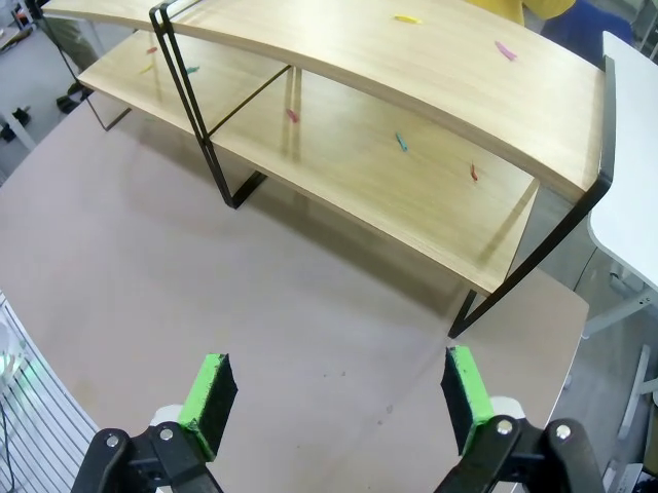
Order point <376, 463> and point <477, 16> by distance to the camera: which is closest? point <477, 16>
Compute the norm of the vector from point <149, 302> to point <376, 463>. roughly 40 cm
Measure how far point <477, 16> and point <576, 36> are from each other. roughly 179 cm
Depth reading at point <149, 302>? roughly 53 cm
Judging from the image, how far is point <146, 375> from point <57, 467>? roughly 39 cm
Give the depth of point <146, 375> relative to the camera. roughly 48 cm
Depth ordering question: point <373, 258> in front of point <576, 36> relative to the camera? yes
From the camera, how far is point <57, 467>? roughly 52 cm
